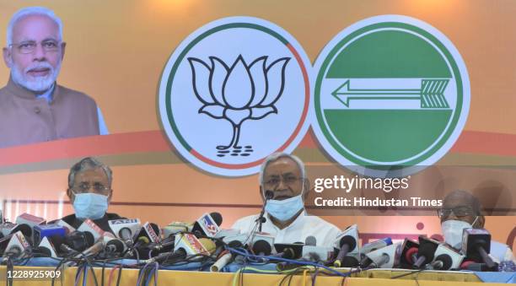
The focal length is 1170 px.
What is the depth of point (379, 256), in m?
4.34
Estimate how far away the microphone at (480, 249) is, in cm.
447.7
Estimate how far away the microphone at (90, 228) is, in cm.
516.8
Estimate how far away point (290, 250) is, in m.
4.56
